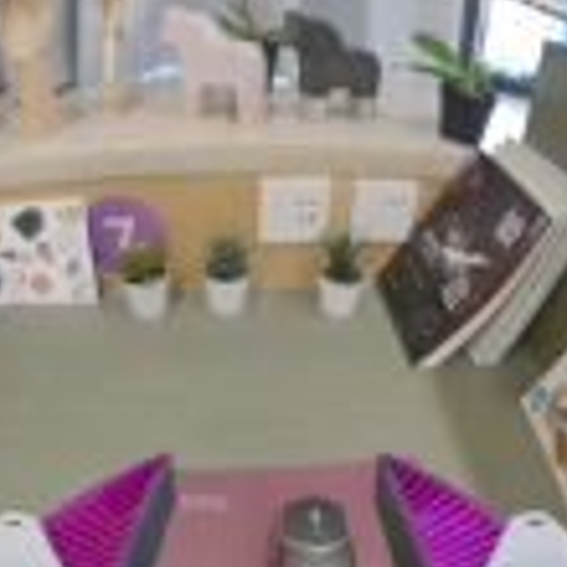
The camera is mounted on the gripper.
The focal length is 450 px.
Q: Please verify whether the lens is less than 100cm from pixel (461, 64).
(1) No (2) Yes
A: (2) Yes
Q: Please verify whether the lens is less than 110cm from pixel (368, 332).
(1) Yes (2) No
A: (1) Yes
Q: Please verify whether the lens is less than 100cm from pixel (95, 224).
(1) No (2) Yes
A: (2) Yes
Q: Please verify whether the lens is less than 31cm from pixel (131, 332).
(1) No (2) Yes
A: (1) No
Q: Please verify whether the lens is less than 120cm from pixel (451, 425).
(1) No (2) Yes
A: (2) Yes
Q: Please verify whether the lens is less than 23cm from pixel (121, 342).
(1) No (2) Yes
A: (1) No
